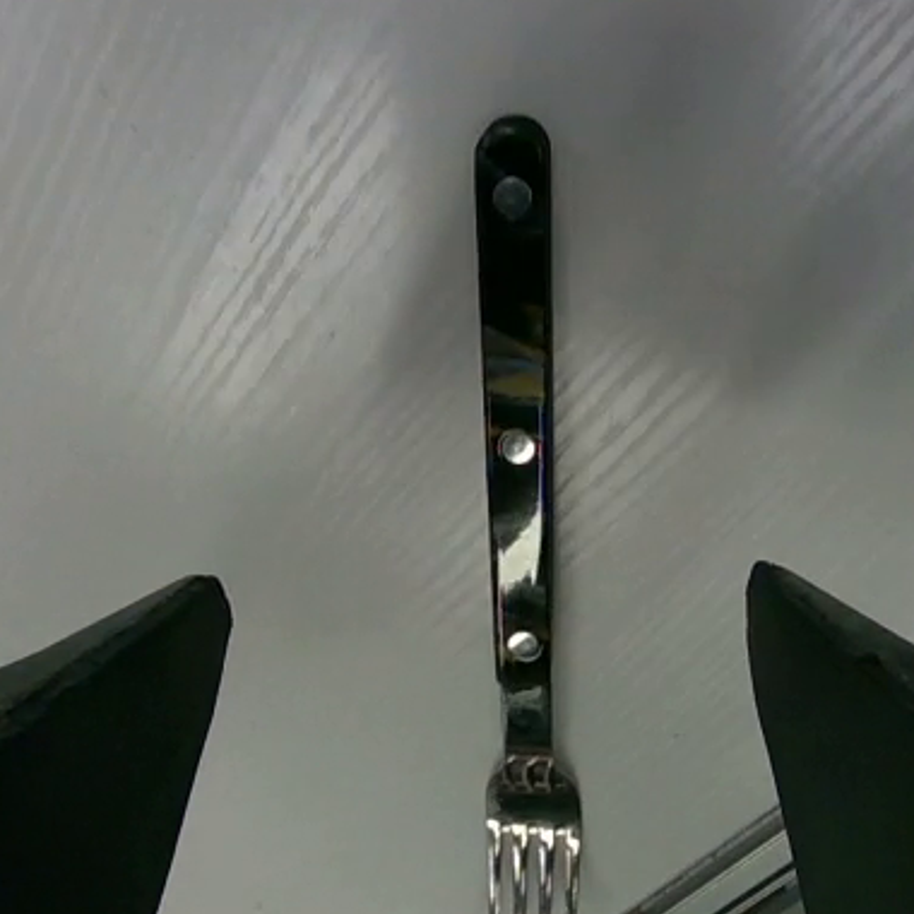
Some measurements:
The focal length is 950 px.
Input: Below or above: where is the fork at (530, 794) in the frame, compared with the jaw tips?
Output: below
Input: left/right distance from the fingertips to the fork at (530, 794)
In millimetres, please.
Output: right 9 millimeters
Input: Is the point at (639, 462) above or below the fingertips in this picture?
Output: above
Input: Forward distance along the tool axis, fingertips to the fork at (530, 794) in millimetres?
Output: 8 millimeters
